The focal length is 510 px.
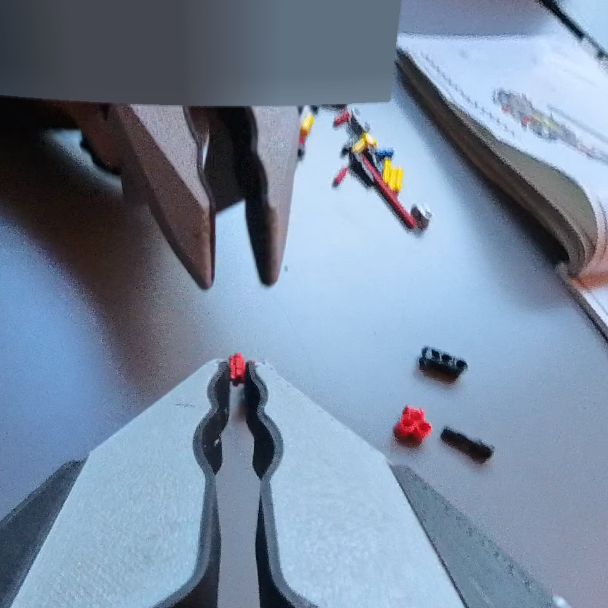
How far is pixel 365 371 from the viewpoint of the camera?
259 millimetres

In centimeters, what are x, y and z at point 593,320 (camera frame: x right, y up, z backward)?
(16.8, -1.5, -32.9)

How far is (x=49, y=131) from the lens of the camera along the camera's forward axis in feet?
1.025

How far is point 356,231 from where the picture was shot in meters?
0.327

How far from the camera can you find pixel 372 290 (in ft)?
0.976

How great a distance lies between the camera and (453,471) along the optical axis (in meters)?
0.235

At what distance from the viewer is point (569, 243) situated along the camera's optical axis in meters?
0.341

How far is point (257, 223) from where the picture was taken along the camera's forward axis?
0.191 metres

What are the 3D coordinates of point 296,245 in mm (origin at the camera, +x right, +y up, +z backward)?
(-6, 29, -305)

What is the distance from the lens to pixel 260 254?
7.45 inches

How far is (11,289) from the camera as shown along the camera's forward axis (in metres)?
0.235
